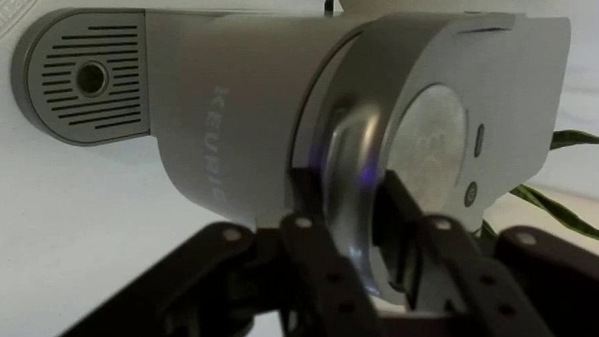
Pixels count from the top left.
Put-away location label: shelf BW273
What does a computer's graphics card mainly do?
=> It produces the images that are shown on the screen.
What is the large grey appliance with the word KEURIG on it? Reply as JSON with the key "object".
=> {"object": "coffee maker"}
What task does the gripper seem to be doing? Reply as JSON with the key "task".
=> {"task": "gripping the handle of a coffee maker, likely to open or close it"}
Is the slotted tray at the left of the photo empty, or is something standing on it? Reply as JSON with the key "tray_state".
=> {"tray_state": "empty"}
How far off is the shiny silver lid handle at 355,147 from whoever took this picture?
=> 0.158 m
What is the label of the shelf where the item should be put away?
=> BW273
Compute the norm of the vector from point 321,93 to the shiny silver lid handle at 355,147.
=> 0.024 m
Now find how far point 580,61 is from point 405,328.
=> 0.856 m
